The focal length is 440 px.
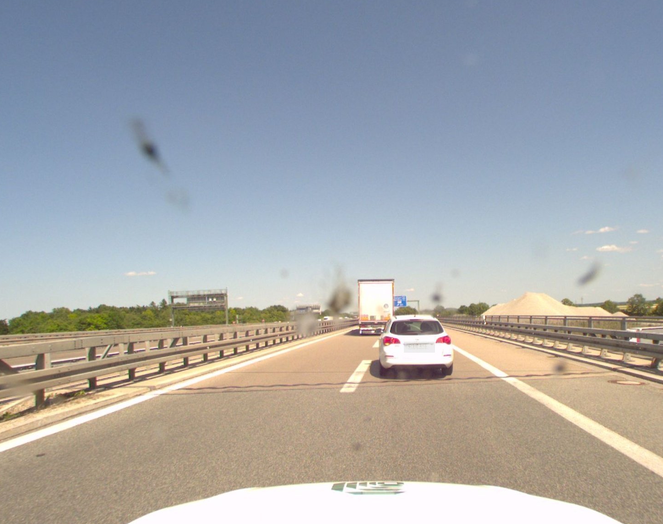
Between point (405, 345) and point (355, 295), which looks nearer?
point (405, 345)

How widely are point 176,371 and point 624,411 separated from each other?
1022 centimetres

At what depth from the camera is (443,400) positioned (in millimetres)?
7404

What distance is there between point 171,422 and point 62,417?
184cm

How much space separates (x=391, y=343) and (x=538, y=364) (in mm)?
5190

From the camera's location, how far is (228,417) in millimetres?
6601

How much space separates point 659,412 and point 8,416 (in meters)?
9.75

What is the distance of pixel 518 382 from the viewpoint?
29.2ft

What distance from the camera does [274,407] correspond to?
7.20m

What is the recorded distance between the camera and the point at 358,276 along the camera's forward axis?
1231 inches

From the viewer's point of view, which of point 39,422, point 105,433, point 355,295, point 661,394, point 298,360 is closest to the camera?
point 105,433

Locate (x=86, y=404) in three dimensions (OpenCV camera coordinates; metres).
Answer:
(-4.08, 2.36, 7.52)

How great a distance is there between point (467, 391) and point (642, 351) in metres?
5.37

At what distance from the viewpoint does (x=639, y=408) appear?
6.29 metres

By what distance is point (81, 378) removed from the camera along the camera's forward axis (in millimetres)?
8005

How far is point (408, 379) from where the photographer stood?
32.2 feet

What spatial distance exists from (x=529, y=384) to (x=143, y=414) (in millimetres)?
7288

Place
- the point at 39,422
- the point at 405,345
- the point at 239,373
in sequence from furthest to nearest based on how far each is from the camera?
the point at 239,373, the point at 405,345, the point at 39,422

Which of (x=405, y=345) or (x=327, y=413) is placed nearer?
(x=327, y=413)

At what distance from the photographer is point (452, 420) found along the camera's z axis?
19.3 ft

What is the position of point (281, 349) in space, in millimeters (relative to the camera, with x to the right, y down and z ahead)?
(-2178, 3858, 19623)

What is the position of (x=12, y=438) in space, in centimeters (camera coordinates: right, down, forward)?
(-419, 231, 594)

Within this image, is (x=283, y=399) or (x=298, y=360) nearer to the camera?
(x=283, y=399)
